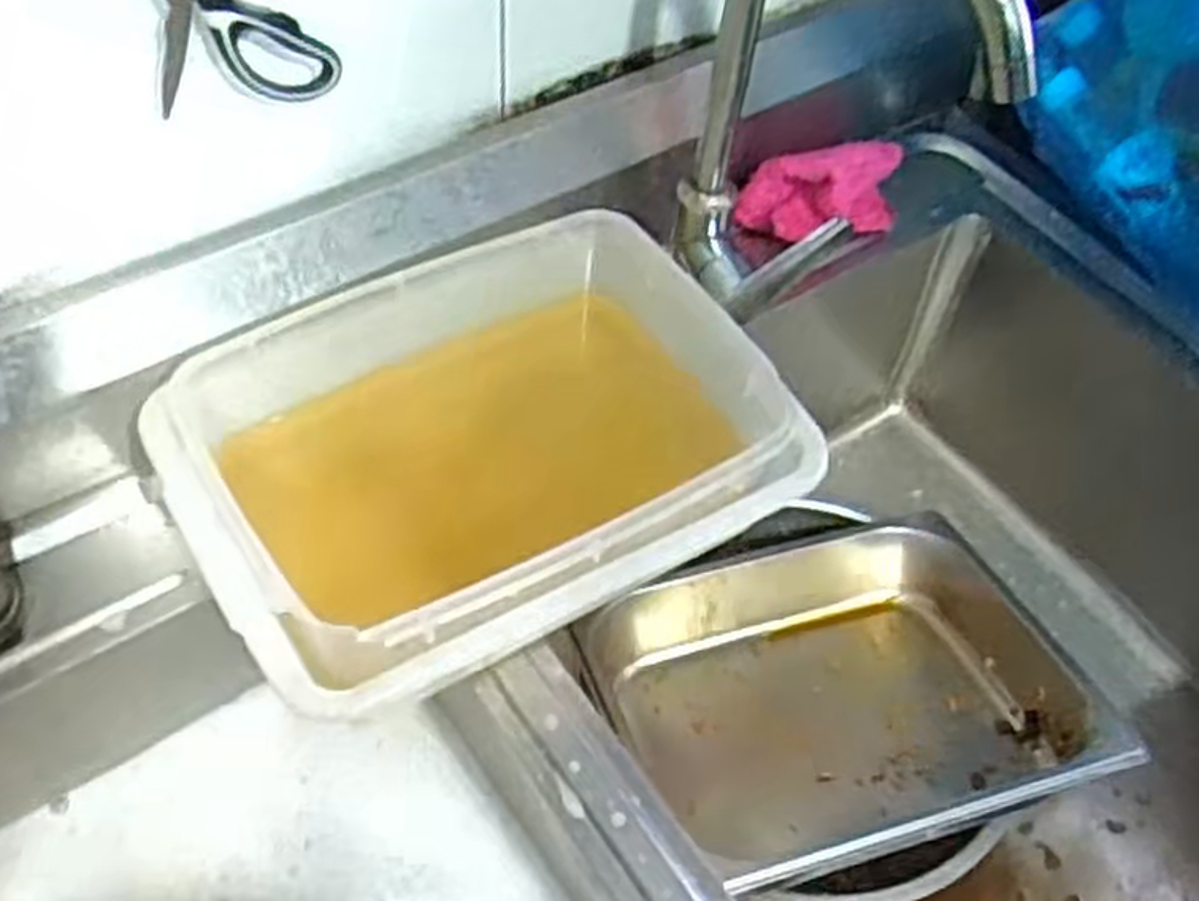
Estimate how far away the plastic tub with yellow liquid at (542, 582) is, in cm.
66.1
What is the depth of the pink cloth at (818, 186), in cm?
84.9
